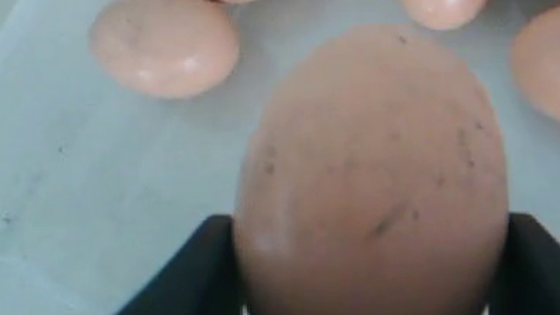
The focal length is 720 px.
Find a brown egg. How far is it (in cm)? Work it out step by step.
Position in the image: (372, 214)
Edges: (236, 214), (506, 214)
Size in the image = 506 − 236 = 270 px
True size ≈ 4.0 cm
Depth = focal length × true size / size in the image = 720 × 4.0 / 270 = 10.7 cm
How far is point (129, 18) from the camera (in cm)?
26.3
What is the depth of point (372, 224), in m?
0.097
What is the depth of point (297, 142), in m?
0.102
